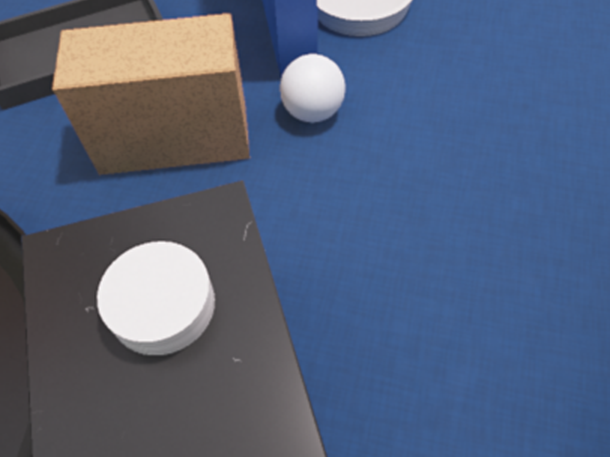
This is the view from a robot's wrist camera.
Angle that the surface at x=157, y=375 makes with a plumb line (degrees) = 90 degrees
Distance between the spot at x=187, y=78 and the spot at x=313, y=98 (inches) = 2.1 in
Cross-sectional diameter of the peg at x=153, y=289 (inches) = 1.0 in
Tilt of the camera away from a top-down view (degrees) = 33 degrees
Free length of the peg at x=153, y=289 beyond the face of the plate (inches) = 0.3 in
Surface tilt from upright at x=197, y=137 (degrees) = 0 degrees
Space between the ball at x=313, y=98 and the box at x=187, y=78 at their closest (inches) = 0.6 in
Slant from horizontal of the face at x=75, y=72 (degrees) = 0 degrees
